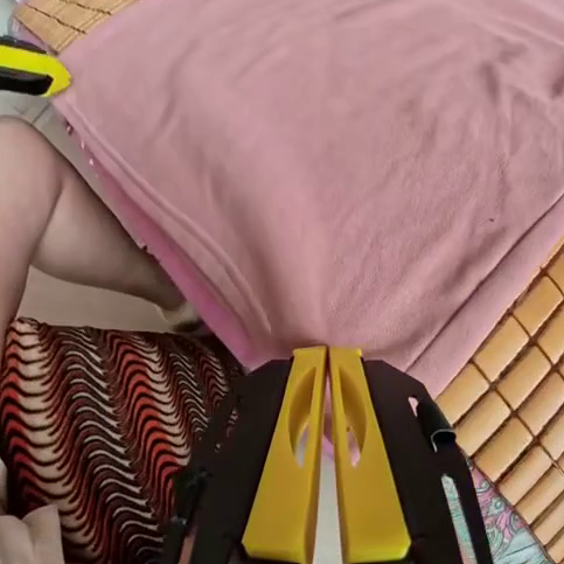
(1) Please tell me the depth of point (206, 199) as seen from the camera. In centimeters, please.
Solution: 16.9 centimeters
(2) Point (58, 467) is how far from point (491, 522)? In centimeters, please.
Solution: 28.6 centimeters
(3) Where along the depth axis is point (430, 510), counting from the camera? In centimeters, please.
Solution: 5.2 centimeters
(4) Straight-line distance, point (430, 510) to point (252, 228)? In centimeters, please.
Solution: 14.1 centimeters
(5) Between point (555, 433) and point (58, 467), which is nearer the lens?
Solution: Point (555, 433)
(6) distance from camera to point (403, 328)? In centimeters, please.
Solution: 14.4 centimeters
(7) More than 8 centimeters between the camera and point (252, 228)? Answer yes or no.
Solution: Yes
